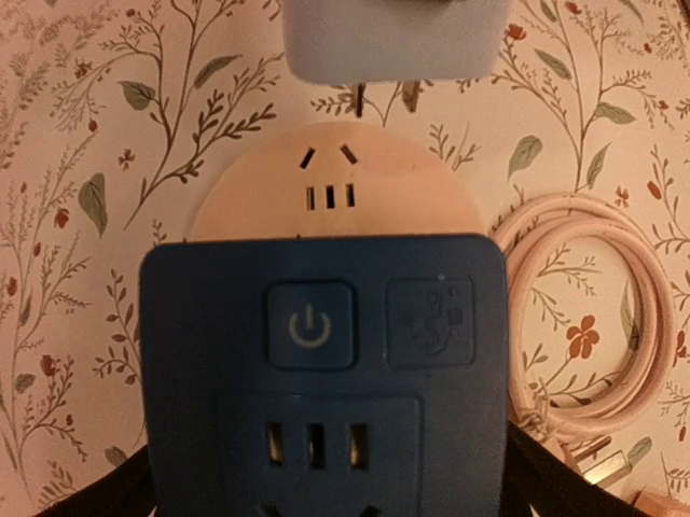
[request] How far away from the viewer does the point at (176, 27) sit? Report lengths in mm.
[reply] Somewhere near 167 mm.
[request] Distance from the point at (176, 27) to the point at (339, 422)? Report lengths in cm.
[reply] It comes to 21.4 cm.
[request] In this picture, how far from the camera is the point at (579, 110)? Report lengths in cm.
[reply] It's about 14.6 cm away.
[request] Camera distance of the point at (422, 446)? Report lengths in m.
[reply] Roughly 0.049 m.
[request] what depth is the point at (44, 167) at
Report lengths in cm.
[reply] That's 16.0 cm.
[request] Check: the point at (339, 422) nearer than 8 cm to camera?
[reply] Yes.
